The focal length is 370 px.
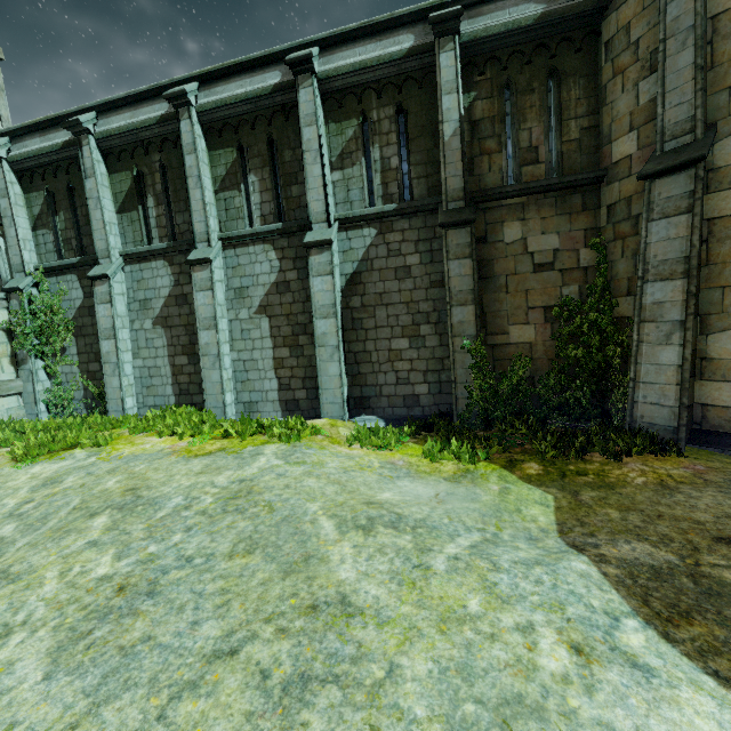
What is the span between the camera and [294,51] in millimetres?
9742

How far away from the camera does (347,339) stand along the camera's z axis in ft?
33.9

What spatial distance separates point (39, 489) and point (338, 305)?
748 cm

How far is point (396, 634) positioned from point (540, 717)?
105 centimetres

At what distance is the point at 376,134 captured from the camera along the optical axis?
9750 mm

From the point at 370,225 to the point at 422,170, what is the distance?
6.22 feet

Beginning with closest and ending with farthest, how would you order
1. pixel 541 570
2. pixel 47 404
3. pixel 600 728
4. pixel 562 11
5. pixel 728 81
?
pixel 600 728, pixel 541 570, pixel 728 81, pixel 562 11, pixel 47 404

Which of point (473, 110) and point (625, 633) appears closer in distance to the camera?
point (625, 633)

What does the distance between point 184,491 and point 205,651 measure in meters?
3.46

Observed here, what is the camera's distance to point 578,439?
24.6 feet

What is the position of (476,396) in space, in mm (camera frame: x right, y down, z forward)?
(2661, 751, 8734)

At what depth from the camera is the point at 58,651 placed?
304cm

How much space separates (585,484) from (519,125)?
8.40 meters

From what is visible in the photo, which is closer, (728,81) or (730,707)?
(730,707)

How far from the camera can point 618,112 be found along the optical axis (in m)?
8.09

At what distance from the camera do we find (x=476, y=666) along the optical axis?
261 centimetres

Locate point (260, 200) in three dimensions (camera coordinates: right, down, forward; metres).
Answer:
(-3.07, -4.85, 10.73)

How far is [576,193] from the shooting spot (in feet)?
28.9

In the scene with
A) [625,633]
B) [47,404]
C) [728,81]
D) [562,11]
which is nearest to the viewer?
[625,633]

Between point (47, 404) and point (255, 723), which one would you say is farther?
point (47, 404)

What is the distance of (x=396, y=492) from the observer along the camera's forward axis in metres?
5.89

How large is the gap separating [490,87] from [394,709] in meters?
11.6

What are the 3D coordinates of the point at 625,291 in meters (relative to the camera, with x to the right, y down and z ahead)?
(5.86, -1.66, 8.24)
